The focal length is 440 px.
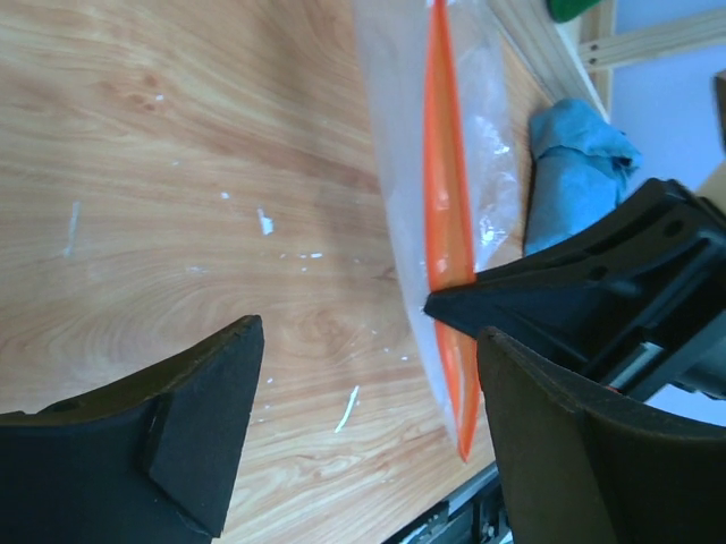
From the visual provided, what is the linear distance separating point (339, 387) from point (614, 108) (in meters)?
0.72

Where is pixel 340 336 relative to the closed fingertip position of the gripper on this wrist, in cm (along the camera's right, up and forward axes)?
(-1.8, -2.1, 14.1)

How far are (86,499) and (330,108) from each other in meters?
0.26

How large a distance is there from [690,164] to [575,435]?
783mm

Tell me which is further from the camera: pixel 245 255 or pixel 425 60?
pixel 245 255

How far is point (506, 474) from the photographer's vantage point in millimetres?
115

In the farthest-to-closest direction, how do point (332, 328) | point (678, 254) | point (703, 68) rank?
point (703, 68)
point (332, 328)
point (678, 254)

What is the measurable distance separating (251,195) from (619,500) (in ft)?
0.69

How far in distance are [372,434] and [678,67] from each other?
0.76 meters

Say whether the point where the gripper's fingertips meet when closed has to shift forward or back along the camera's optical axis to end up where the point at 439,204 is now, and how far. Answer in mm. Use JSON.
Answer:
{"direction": "forward", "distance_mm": 62}

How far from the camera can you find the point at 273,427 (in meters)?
0.25

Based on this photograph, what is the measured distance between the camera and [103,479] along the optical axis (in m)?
0.06

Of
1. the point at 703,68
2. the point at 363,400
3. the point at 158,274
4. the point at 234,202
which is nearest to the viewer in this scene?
the point at 158,274

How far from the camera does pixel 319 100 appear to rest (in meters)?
0.27

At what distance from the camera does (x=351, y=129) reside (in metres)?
0.29

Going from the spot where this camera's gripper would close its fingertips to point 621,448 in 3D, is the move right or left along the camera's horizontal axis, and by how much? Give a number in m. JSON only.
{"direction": "right", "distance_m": 0.037}

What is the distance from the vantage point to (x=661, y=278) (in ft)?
0.58

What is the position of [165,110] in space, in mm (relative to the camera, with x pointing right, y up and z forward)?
(-91, 73, 195)

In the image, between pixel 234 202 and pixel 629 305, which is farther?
pixel 234 202

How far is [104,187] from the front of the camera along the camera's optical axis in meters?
0.18

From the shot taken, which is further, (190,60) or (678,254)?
(190,60)

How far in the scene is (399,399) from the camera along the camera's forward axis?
1.134 ft

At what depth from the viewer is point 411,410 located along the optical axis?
358 mm

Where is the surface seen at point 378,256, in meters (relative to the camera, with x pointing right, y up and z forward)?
(0.006, 0.014, 0.320)

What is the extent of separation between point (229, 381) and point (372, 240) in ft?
0.68

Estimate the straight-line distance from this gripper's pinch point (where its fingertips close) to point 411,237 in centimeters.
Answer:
8.2

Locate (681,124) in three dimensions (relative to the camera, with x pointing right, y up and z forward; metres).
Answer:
(0.488, 0.239, 0.687)
